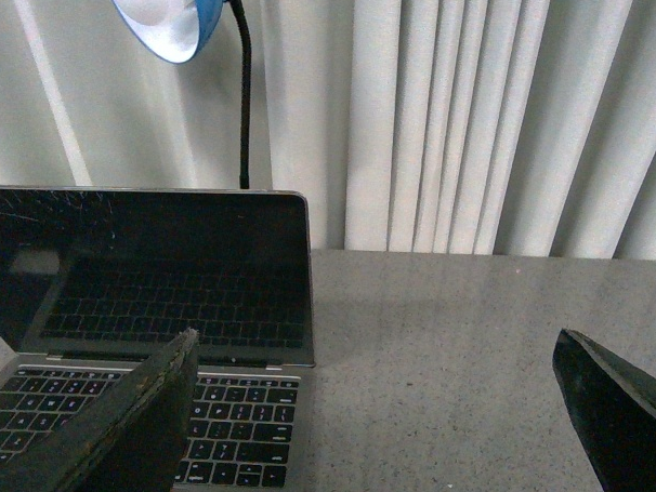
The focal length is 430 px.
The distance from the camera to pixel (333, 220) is 63.5 centimeters.
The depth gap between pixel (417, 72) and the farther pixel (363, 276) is 9.3 centimeters.
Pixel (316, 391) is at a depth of 40.6 centimeters.
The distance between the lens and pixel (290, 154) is 54.6 centimeters.
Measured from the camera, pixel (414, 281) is 55.9 centimeters away.
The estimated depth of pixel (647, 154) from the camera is 51.2 centimeters.
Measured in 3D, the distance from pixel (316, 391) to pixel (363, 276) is 19.8 centimeters.
